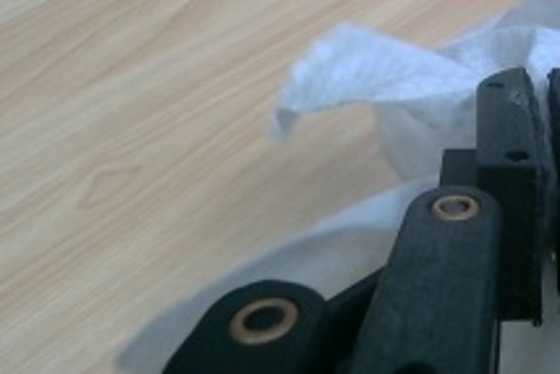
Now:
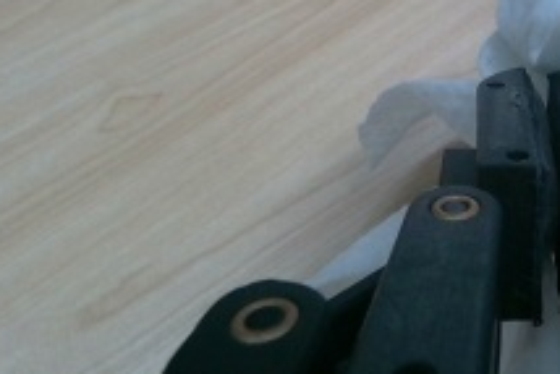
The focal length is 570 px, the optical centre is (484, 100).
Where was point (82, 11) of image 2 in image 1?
[63, 87]
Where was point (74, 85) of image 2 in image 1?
[56, 161]
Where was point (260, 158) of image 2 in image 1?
[236, 227]
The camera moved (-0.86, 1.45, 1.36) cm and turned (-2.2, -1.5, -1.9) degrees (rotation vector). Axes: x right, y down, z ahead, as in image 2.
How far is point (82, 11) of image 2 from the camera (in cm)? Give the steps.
Match in image 1: (63, 87)
Lens distortion: small
With the camera's turn undone = (63, 87) rotated by (2.2, 1.5, 1.9) degrees = (86, 52)
Shift in y = 52 − 11 = 41 px
Pixels from centre = 52 − 100 = -48 px
Depth = (focal length × move down − pixels from centre × move ahead) / shift = (570 × 1.45 − (-48) × 1.36) / 41 = (826.5 − (-65.28)) / 41 = 891.78 / 41 = 21.8 cm
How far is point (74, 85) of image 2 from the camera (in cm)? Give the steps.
Match in image 1: (56, 161)
Lens distortion: small
With the camera's turn undone = (56, 161) rotated by (2.2, 1.5, 1.9) degrees = (79, 124)
Shift in y = 124 − 85 = 39 px
Pixels from centre = 124 − 100 = 24 px
Depth = (focal length × move down − pixels from centre × move ahead) / shift = (570 × 1.45 − 24 × 1.36) / 39 = (826.5 − 32.64) / 39 = 793.86 / 39 = 20.4 cm
